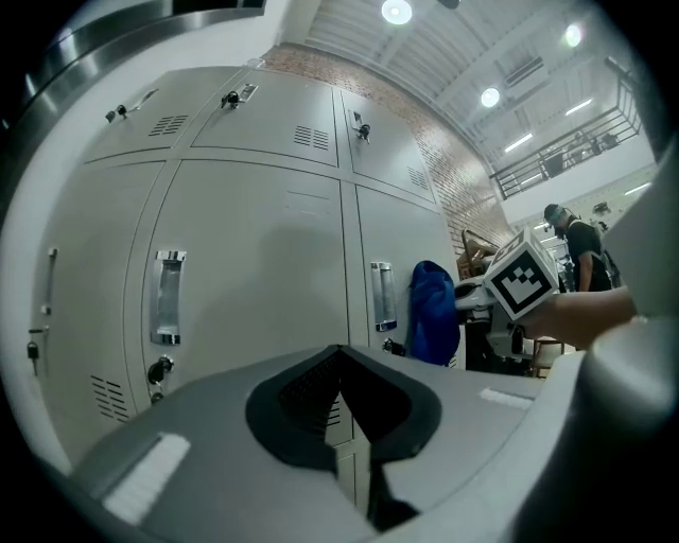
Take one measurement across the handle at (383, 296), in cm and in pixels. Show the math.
Real span ≈ 10.7 cm
Edge pixels: (381, 262), (386, 330)
Apparent span = √((386 - 381)² + (330 - 262)²) = 68 px
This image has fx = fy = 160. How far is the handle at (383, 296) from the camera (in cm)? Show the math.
Distance = focal length × real span / apparent span = 160 × 10.7 / 68 = 25.2 cm
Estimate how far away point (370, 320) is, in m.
0.224
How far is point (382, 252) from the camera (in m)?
0.261
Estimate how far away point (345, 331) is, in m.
0.205
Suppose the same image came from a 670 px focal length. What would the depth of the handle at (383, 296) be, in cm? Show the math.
Distance = focal length × real span / apparent span = 670 × 10.7 / 68 = 105.4 cm
